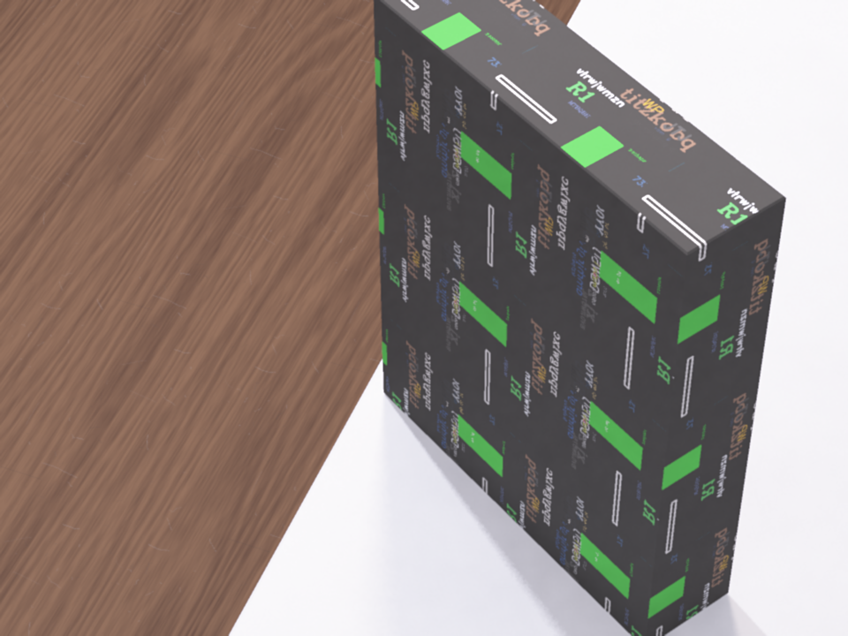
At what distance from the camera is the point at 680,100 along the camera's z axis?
1396 mm

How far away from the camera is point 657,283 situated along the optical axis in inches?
37.83

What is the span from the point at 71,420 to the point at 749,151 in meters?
1.202

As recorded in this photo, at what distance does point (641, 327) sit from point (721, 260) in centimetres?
5.3

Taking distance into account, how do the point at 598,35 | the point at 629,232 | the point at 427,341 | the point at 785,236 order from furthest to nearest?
the point at 598,35, the point at 785,236, the point at 427,341, the point at 629,232

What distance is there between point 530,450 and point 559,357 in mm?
81

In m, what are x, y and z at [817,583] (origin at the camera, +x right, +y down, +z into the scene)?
(0.191, 0.129, 1.151)

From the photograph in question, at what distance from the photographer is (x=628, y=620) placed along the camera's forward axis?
3.687ft

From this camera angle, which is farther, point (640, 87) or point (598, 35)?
point (598, 35)

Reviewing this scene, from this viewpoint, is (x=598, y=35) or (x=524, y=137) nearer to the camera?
(x=524, y=137)

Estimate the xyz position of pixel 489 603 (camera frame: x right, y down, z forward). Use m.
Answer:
(0.032, 0.138, 1.143)

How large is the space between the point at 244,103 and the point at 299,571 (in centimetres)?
164.3

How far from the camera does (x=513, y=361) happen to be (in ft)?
3.602

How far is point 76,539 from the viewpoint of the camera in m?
2.309

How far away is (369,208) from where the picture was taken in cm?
262.8

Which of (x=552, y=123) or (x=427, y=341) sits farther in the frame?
(x=427, y=341)

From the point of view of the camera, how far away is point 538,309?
3.460 feet

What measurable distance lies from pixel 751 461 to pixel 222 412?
4.177 ft

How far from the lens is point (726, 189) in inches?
37.70

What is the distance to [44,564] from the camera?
2.288m

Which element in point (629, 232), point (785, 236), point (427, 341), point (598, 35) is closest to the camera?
point (629, 232)

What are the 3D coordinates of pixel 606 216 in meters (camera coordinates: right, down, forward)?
(0.075, -0.041, 0.970)

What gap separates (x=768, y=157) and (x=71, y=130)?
1492mm
